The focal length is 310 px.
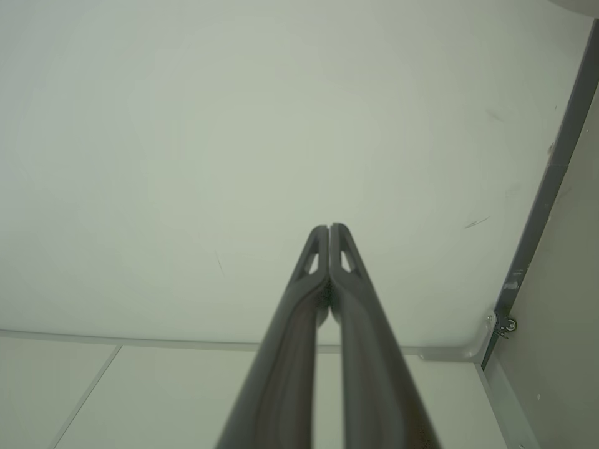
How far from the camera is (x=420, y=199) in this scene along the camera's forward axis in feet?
2.51

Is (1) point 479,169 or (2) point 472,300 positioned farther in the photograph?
(2) point 472,300

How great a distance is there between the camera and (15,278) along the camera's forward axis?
0.83 meters

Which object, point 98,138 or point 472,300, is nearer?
point 98,138

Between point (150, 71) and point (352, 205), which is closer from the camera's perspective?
point (150, 71)

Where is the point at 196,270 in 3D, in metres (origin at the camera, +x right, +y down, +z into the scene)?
(-0.296, 0.135, 0.890)

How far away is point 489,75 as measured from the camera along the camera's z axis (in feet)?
2.10

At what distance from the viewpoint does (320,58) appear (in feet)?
2.17

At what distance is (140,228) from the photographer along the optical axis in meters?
0.80

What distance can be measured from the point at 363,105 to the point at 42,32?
62.8 cm

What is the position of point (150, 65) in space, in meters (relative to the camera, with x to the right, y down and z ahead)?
(-0.290, -0.310, 0.632)

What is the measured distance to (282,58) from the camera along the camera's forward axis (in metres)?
0.67

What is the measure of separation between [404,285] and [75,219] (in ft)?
2.93

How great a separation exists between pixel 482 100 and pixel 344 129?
0.30 metres

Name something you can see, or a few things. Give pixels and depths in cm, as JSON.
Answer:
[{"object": "small caster", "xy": [508, 324], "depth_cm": 82.8}]

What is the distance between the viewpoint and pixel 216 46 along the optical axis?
2.048ft

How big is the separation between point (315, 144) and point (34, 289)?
86.8 cm

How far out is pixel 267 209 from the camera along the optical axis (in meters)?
0.81
